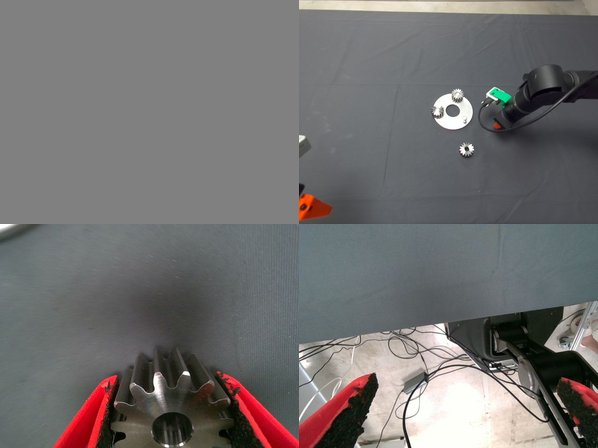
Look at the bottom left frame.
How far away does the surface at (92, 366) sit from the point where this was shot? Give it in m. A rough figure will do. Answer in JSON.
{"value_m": 0.10}
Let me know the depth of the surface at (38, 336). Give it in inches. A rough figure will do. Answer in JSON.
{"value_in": 4}
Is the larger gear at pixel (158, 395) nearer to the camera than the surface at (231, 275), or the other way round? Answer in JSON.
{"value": "larger gear at pixel (158, 395)"}
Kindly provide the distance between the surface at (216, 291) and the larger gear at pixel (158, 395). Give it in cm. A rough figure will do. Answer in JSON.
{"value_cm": 6}
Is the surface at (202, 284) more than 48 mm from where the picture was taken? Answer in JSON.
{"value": true}
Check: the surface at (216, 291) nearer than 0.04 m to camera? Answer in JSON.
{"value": false}
